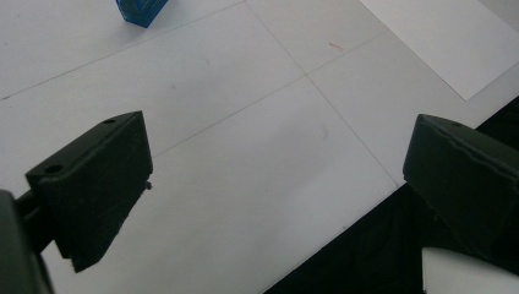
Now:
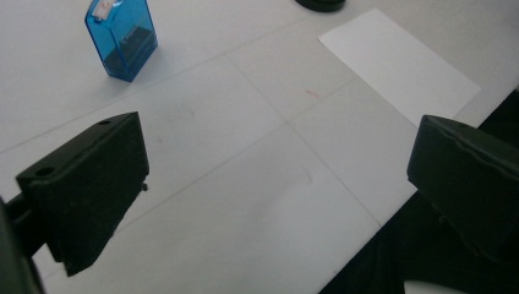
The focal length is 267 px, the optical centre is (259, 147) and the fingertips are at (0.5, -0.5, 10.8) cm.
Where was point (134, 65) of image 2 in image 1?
[150, 9]
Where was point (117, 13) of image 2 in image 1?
out of view
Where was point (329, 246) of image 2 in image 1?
[341, 202]
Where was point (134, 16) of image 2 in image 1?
out of view
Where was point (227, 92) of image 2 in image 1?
[244, 41]
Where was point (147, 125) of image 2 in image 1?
[161, 71]
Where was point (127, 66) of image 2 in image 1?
[143, 10]
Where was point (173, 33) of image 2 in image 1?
out of view
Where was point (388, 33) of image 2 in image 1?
out of view
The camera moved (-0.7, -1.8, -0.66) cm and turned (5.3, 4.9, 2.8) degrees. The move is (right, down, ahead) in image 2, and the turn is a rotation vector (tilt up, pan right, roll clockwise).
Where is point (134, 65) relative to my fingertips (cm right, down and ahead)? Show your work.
Match in image 1: (150, 9)
Lens distortion: small
Without the rotation = (150, 9) rotated by (-5.3, -4.9, -2.8) degrees = (122, 40)
Shift in y = 40 - 65 = -25 px
Pixels from centre = 40 - 147 = -107 px
Depth = (focal length * move down - pixels from centre * move ahead) / shift = (267 * (-1.8) - (-107) * (-0.66)) / (-25) = (-480.6 - 70.62) / (-25) = -551.22 / (-25) = 22.0 cm
Right of the camera ~ -10.5 cm
Down from the camera ~ -6.8 cm
From the fingertips = (right, down, depth) - fingertips = (-10.5, -6.8, 22.0) - (0.5, -0.5, 10.8) = (-11.0, -6.3, 11.2) cm
Between the fingers? no
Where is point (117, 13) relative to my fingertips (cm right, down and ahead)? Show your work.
Match in image 1: out of view, so can't triangulate
Depth ~ 17.9 cm
Right of the camera ~ -9.7 cm
Down from the camera ~ -9.1 cm
From the fingertips = (right, down, depth) - fingertips = (-9.7, -9.1, 17.9) - (0.5, -0.5, 10.8) = (-10.2, -8.6, 7.1) cm
Between the fingers? no
